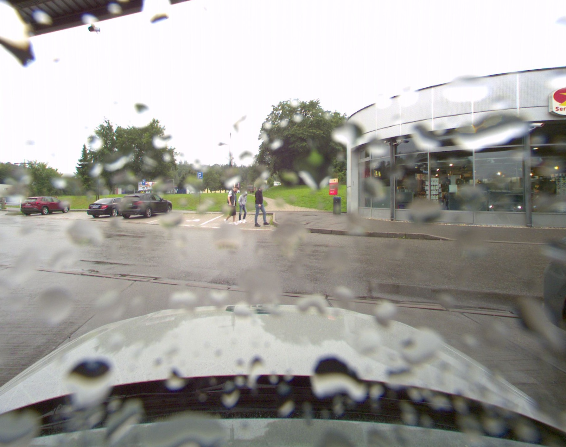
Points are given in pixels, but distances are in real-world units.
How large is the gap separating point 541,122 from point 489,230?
13.7ft

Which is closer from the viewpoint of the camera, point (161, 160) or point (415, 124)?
point (415, 124)

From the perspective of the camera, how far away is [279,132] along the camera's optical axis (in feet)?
137

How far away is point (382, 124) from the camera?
1424 cm

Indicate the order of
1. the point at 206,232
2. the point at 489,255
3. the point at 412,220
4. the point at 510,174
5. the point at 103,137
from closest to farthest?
1. the point at 489,255
2. the point at 206,232
3. the point at 412,220
4. the point at 510,174
5. the point at 103,137

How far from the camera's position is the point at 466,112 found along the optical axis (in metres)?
12.0

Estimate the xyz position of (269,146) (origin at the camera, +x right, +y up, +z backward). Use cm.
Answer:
(-196, 1049, -4173)

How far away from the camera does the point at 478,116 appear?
1185cm

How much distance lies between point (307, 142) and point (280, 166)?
785 cm

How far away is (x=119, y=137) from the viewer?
5197 cm

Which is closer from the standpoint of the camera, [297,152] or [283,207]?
[283,207]

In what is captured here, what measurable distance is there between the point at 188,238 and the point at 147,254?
265cm

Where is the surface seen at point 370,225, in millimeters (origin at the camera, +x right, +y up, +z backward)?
(3196, -47, -12086)

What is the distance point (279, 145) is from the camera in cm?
4077

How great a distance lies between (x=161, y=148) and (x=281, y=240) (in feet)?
151

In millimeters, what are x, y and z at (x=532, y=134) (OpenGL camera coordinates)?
(10200, 3703, -13696)

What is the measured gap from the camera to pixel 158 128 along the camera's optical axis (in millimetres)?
48988

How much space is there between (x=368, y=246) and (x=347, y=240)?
109 centimetres

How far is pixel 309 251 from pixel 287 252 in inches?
20.9

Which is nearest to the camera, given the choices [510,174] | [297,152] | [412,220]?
[412,220]

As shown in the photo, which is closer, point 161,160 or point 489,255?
point 489,255

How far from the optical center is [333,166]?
134 feet

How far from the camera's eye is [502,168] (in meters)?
18.5
